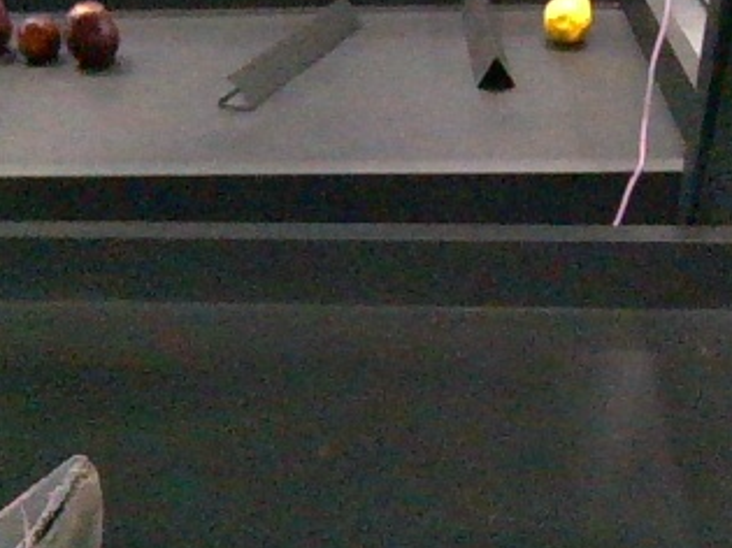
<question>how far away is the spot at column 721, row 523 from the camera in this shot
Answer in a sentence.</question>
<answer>The spot at column 721, row 523 has a depth from the camera of 586 millimeters.</answer>
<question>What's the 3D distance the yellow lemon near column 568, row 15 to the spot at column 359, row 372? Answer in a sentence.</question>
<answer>Measured point to point, the yellow lemon near column 568, row 15 and the spot at column 359, row 372 are 773 millimeters apart.</answer>
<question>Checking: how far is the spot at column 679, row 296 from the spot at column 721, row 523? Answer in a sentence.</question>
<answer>Taking depth into account, the spot at column 679, row 296 and the spot at column 721, row 523 are 241 millimeters apart.</answer>
